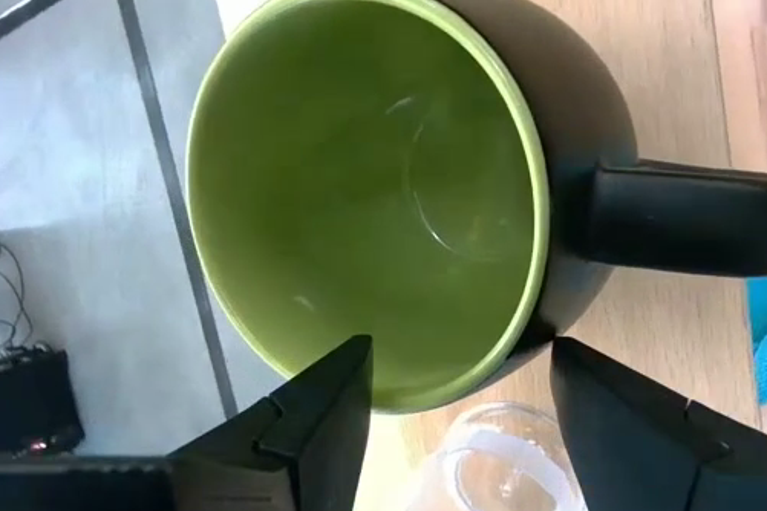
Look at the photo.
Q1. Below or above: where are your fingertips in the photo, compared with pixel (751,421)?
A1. The fingertips appear above pixel (751,421) in the photo.

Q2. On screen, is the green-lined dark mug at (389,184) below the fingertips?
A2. No.

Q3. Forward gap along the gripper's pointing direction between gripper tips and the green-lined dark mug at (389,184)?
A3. Only counting the approach direction, the green-lined dark mug at (389,184) is forward of the fingertip plane by 5.8 centimeters.

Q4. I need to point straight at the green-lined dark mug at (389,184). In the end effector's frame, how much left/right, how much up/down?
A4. The alignment correction needed for the green-lined dark mug at (389,184) in the gripper frame is 2.2 centimeters to the left and 2.9 centimeters up.

